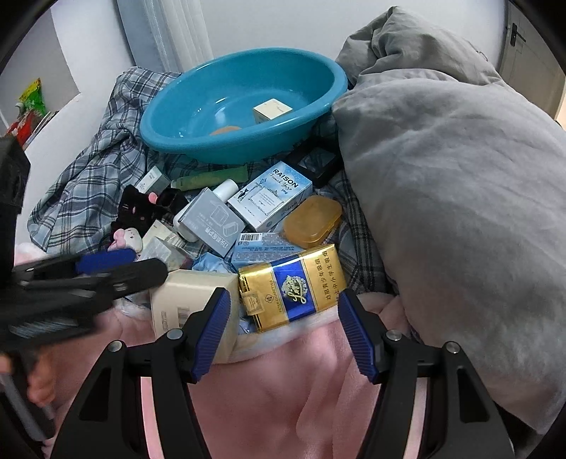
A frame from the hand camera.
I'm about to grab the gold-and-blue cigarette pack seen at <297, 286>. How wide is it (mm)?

~52mm

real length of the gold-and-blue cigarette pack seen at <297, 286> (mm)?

~87mm

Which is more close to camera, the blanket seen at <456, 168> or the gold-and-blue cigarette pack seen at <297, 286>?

The blanket

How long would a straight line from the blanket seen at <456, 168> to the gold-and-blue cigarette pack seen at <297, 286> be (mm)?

~143mm

